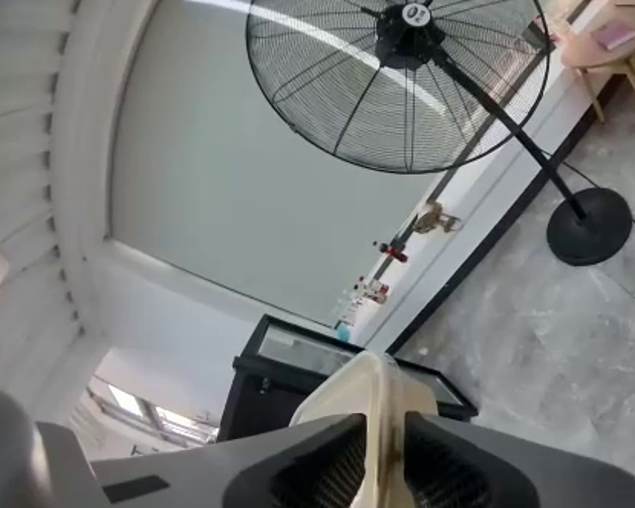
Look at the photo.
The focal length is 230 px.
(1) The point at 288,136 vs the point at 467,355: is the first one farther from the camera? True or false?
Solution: True.
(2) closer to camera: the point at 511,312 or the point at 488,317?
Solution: point at 511,312
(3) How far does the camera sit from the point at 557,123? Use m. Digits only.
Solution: 0.796
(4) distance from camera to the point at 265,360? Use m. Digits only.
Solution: 0.707
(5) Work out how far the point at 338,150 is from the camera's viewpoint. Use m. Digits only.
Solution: 0.591
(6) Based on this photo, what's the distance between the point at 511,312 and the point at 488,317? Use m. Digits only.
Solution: 0.150
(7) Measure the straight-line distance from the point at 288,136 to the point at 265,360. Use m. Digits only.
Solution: 1.257
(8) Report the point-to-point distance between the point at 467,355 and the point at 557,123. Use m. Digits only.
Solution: 1.449
